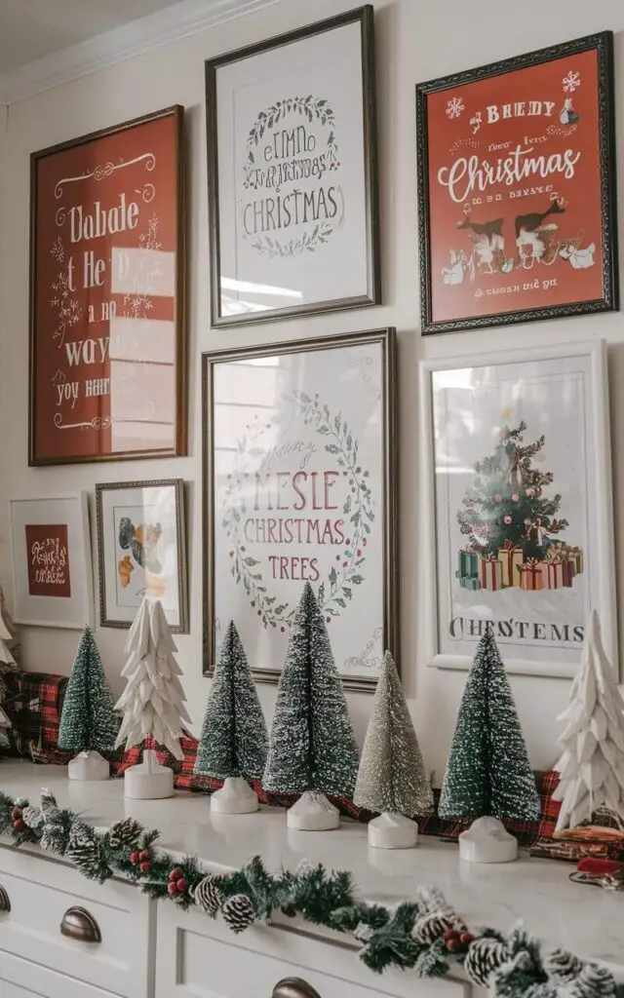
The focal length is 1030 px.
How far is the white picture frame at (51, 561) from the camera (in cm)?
257.0
